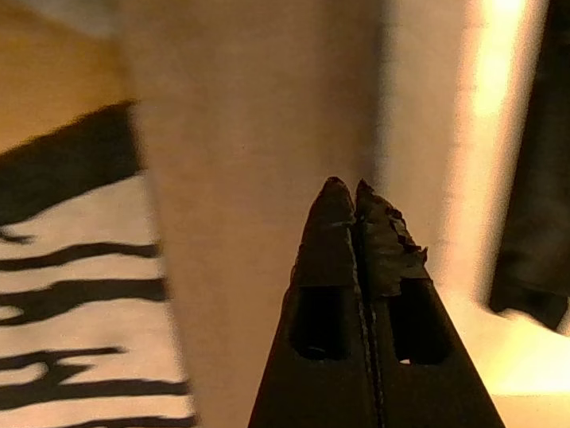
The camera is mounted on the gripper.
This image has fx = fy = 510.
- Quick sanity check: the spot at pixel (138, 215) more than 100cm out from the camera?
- No.
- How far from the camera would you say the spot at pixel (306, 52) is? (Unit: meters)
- 0.563m.
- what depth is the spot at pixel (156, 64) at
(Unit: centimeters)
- 56.5cm.
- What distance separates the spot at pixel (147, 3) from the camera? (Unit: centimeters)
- 53.7cm.
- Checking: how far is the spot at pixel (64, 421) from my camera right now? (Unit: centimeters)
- 79.5cm.
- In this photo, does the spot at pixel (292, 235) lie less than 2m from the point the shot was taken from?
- Yes.
